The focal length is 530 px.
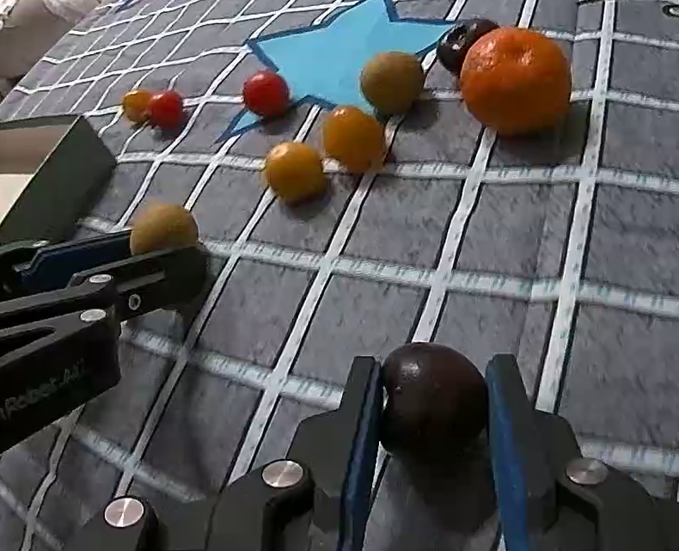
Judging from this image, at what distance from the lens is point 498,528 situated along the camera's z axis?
0.364ft

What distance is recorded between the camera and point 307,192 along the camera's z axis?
0.621ft

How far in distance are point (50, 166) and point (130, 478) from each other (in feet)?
0.514

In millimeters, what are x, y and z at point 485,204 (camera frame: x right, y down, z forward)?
(46, -23, 163)

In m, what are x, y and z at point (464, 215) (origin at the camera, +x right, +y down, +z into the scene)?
(0.039, -0.019, 0.164)

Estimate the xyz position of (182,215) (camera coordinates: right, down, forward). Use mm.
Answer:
(-59, -21, 190)

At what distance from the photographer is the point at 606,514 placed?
0.062m

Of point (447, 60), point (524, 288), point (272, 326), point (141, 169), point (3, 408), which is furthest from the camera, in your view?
point (141, 169)

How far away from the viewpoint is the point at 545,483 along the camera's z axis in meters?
0.071

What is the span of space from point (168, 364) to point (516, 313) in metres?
0.115

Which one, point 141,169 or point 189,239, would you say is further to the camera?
point 141,169

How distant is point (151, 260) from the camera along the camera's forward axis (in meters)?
0.168

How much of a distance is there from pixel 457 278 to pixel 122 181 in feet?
0.597

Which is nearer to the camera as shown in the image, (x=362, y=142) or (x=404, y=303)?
(x=404, y=303)

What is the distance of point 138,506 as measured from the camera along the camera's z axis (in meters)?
0.071

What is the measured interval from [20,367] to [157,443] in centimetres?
7.2

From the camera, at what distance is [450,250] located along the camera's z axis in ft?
0.519

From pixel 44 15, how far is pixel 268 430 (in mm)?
1938

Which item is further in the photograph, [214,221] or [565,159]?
[214,221]

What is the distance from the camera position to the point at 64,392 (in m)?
0.107

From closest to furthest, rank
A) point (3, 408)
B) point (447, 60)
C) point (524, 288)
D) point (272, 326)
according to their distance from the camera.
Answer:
point (3, 408), point (524, 288), point (272, 326), point (447, 60)

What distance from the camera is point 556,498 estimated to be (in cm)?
7.0

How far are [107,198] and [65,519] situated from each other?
0.154 meters
